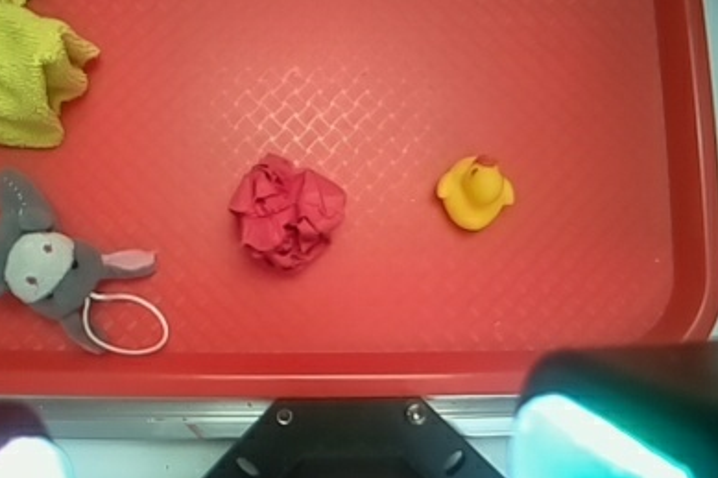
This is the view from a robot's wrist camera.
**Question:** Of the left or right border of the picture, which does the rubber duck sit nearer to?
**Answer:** right

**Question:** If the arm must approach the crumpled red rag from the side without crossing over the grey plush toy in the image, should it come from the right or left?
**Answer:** right

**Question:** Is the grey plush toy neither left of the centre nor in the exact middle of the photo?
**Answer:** no

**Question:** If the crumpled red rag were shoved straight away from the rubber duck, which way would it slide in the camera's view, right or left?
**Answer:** left

